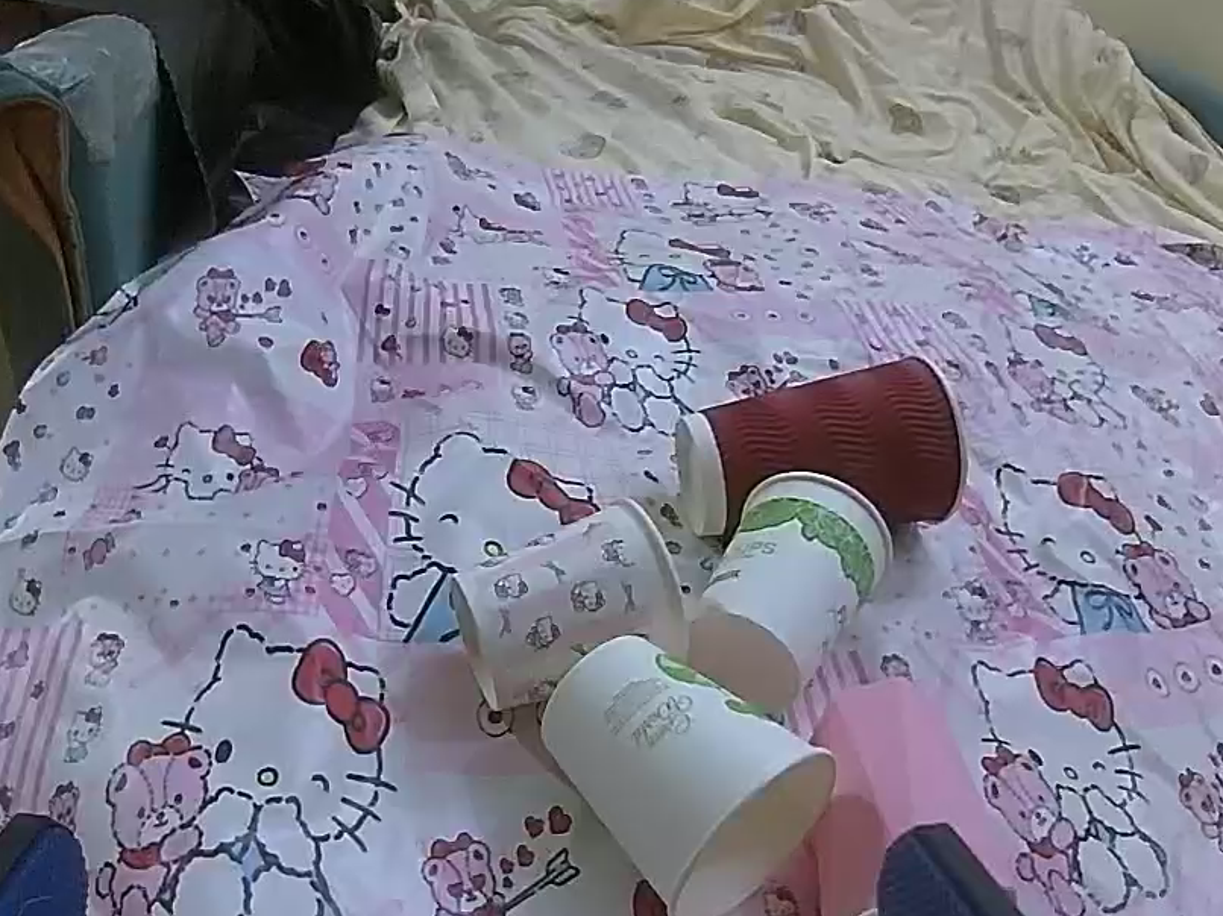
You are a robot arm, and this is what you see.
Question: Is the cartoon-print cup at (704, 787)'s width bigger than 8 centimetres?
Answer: No

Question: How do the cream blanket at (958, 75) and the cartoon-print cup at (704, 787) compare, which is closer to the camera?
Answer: The cartoon-print cup

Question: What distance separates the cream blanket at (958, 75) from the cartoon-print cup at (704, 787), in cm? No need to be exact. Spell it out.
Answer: One hundred forty-four centimetres

